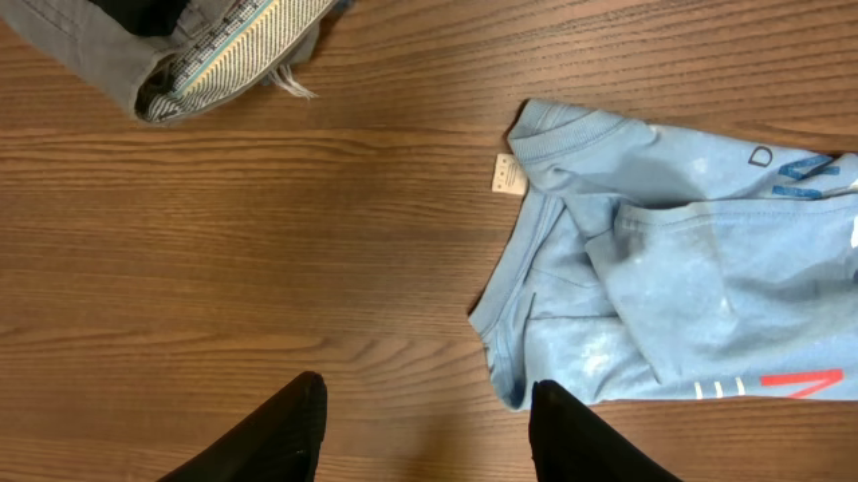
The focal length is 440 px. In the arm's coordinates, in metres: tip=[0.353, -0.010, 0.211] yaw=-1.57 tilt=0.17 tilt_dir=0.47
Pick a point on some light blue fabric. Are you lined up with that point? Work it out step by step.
Light blue fabric: at (672, 289)
Going straight down, the gripper lands at: (454, 197)
Gap right in the image ≈ 0.139 m
Gap up in the image ≈ -0.048 m
Image right, in the arm's axes = (cos(yaw), sin(yaw)) = (cos(-1.57), sin(-1.57)) = (0.001, -1.000)
Image up, in the arm's axes = (-sin(yaw), cos(yaw)) = (1.000, 0.001)
Move = gap right × image right + gap up × image up = 0.139 × (0.001, -1.000) + (-0.048) × (1.000, 0.001) = (-0.048, -0.139) m
Target = tip + move = (0.353, -0.010) + (-0.048, -0.139) = (0.305, -0.149) m
Distance to move = √((-0.048)² + (-0.139)²) = 0.147 m
Lined up (within 0.02 m)? 0.147 ≥ 0.02, so no
